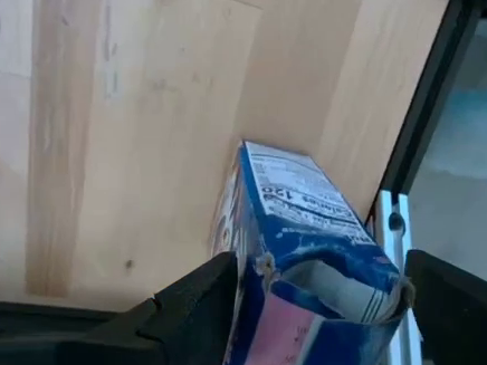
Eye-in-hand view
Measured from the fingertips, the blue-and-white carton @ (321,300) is 0.029 meters away.
